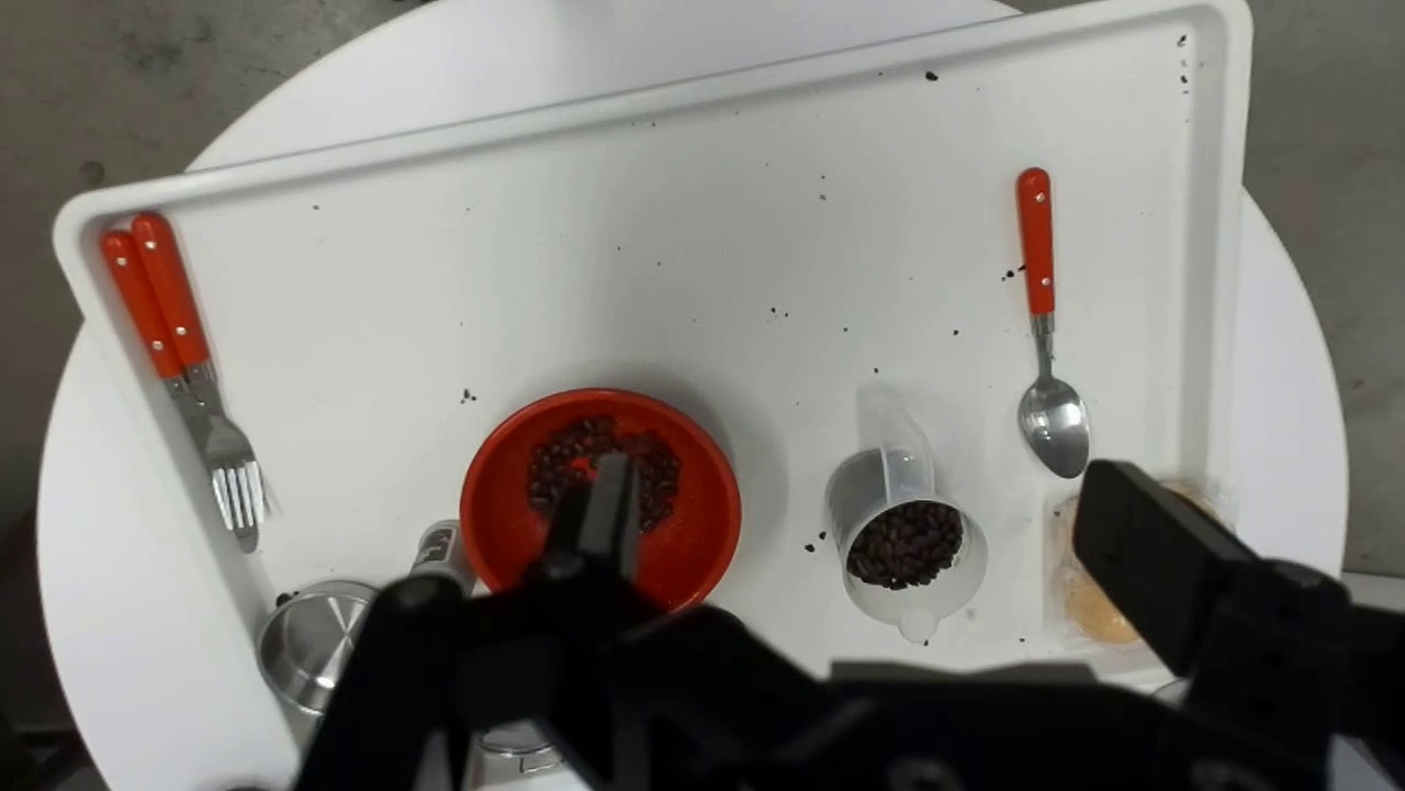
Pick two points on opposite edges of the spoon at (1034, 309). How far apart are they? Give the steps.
Physical size ≈ 18.3 cm
Opposite edges: (1016, 193), (1062, 476)
Apparent size = √((1062 - 1016)² + (476 - 193)²) = 287 px
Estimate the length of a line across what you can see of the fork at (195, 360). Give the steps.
Physical size ≈ 21.5 cm
Opposite edges: (145, 212), (256, 540)
Apparent size = √((256 - 145)² + (540 - 212)²) = 346 px
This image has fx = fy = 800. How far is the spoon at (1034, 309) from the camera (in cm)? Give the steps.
Distance from the camera = focal length × physical size / apparent size = 800 × 18.3 / 287 = 51.0 cm
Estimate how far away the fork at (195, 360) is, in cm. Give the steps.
Distance from the camera = focal length × physical size / apparent size = 800 × 21.5 / 346 = 49.7 cm
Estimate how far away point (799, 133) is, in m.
0.460
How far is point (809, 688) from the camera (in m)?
0.088
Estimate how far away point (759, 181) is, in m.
0.469
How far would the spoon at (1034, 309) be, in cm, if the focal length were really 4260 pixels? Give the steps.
Distance from the camera = focal length × physical size / apparent size = 4260 × 18.3 / 287 = 271.6 cm
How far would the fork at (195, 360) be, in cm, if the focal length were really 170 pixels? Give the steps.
Distance from the camera = focal length × physical size / apparent size = 170 × 21.5 / 346 = 10.6 cm
